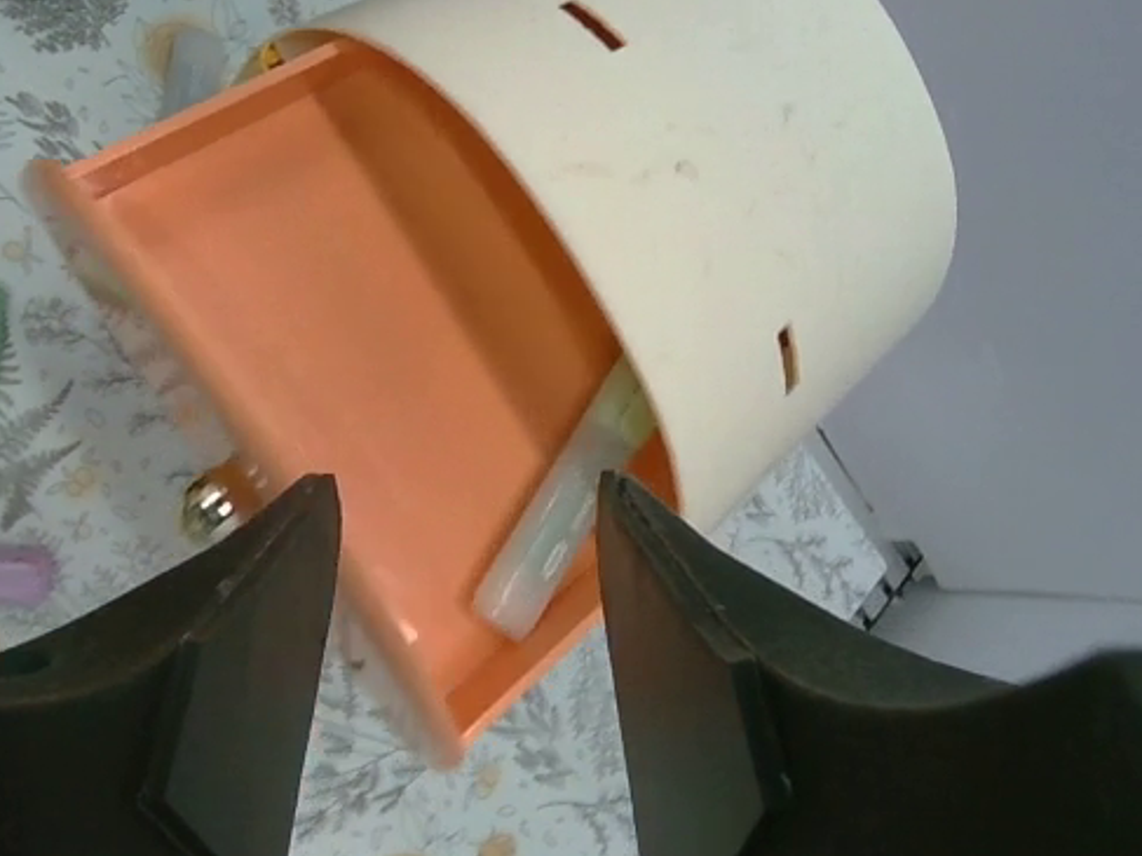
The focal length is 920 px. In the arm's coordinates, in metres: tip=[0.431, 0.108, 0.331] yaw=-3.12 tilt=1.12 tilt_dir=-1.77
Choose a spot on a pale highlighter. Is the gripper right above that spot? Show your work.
Pale highlighter: pixel (556, 517)
Where the gripper would land: (188, 535)
Gap right in the picture: about 0.086 m
Gap up in the picture: about 0.003 m
Picture right, in the arm's axes = (cos(yaw), sin(yaw)) = (cos(-3.12), sin(-3.12)) = (-1.000, -0.022)
Picture up, in the arm's axes = (-sin(yaw), cos(yaw)) = (0.022, -1.000)
Move = gap right * picture right + gap up * picture up = 0.086 * (-1.000, -0.022) + 0.003 * (0.022, -1.000) = (-0.086, -0.005) m
New position = tip + move = (0.431, 0.108) + (-0.086, -0.005) = (0.345, 0.103) m
Distance to move = sqrt((-0.086)^2 + (-0.005)^2) = 0.086 m
Lined up (within 0.02 m)? 0.086 >= 0.02, so no
